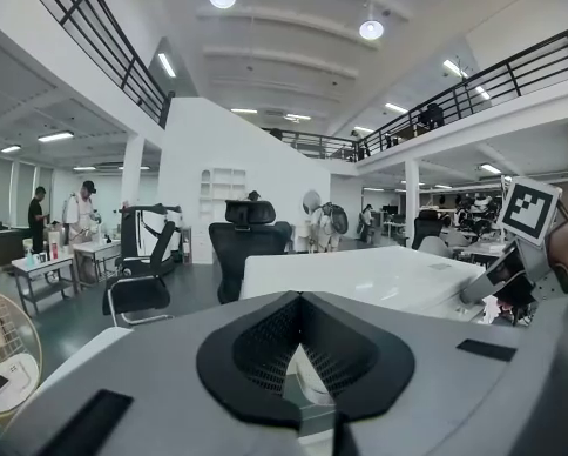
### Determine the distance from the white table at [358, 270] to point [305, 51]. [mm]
7066 millimeters

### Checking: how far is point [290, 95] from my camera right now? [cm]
646.9 centimeters

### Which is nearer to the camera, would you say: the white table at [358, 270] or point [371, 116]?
the white table at [358, 270]

